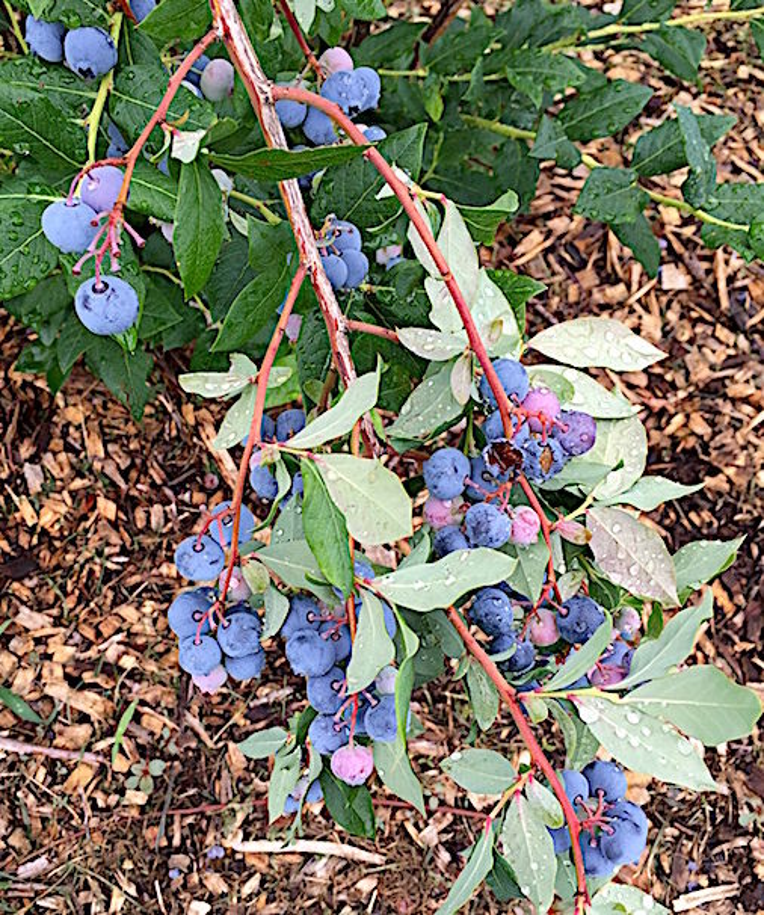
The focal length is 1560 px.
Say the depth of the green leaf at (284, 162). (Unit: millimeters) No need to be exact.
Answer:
about 426 mm
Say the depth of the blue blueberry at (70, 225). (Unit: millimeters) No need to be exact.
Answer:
about 424 mm
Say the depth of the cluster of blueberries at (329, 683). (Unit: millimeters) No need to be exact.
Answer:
about 460 mm
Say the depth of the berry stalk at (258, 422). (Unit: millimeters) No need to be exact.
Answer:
about 431 mm
